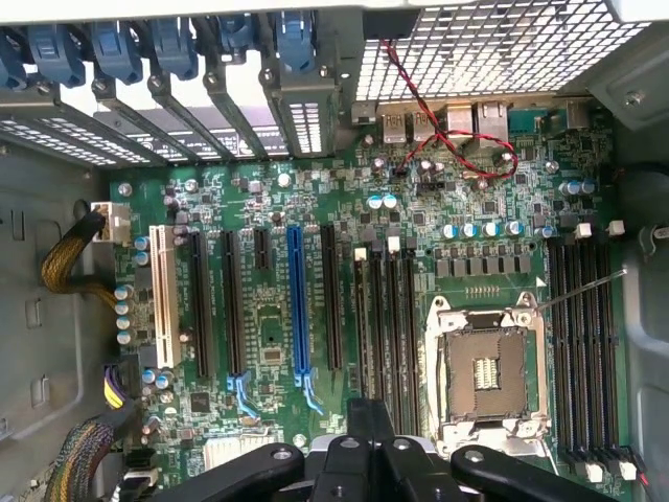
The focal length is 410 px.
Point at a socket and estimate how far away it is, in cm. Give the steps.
Position in the image: (485, 370)
Endpoints: (485, 329), (485, 420)
Size in pixels = 420 - 329 = 91 px
Physical size ≈ 5.8 cm
Distance from the camera = focal length · physical size / size in pixels = 410 · 5.8 / 91 = 26.1 cm
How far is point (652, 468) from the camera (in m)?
0.25
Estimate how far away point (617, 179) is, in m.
0.26
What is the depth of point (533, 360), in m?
0.26
